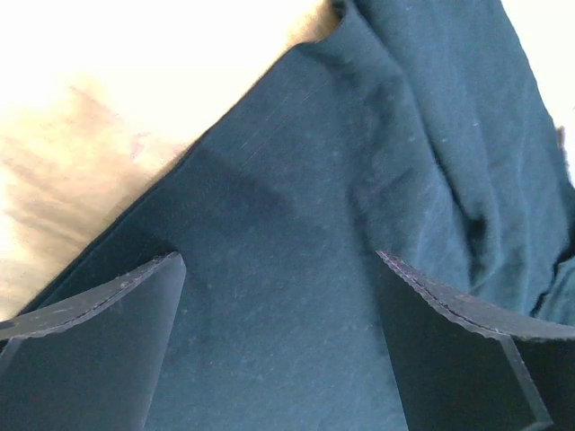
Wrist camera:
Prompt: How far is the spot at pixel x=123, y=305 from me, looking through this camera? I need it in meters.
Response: The depth is 0.098 m.

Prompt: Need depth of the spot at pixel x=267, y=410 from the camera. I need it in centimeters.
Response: The depth is 21.0 cm.

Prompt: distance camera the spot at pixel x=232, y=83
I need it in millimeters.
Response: Looks like 140 mm.

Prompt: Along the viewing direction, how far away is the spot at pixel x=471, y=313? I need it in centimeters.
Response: That's 8.1 cm.

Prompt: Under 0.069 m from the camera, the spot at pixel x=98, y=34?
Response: nope

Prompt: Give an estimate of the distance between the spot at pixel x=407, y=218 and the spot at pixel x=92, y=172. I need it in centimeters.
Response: My estimate is 16.1 cm.

